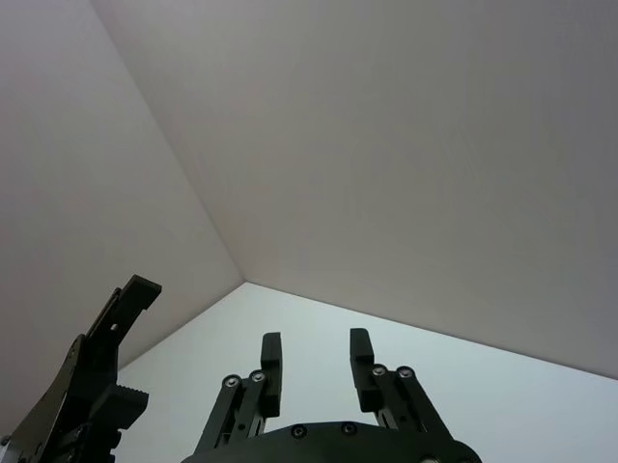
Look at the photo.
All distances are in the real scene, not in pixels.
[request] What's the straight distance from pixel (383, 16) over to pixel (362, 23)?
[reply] 0.025 metres.
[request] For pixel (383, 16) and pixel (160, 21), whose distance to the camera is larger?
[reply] Pixel (160, 21).
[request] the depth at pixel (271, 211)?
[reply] 0.661 metres.
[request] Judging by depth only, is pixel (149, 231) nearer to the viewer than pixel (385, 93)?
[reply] No.
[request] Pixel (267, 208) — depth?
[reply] 0.669 metres.
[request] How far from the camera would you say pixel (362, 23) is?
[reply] 0.339 metres.
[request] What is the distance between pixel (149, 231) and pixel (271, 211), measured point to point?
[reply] 0.341 metres.
